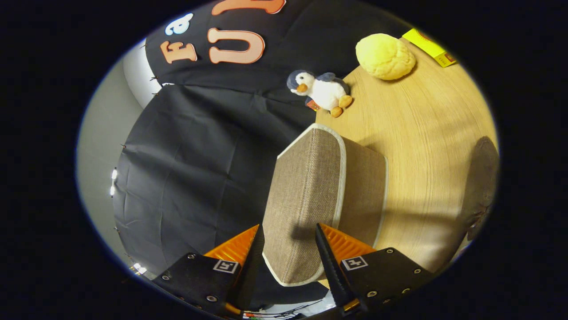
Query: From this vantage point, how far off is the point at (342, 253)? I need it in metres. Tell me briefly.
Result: The point at (342, 253) appears at a camera distance of 0.083 m.
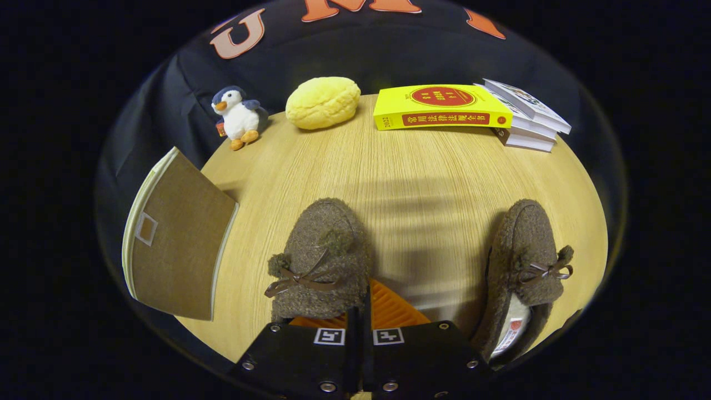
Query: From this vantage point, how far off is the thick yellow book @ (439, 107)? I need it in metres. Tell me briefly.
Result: The thick yellow book @ (439, 107) appears at a camera distance of 0.253 m.
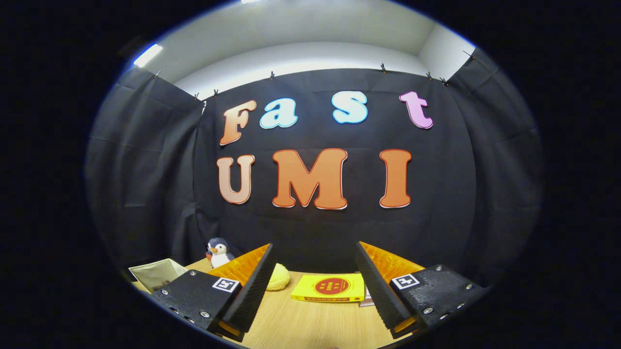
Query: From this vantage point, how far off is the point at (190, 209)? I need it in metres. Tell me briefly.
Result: The point at (190, 209) appears at a camera distance of 0.897 m.
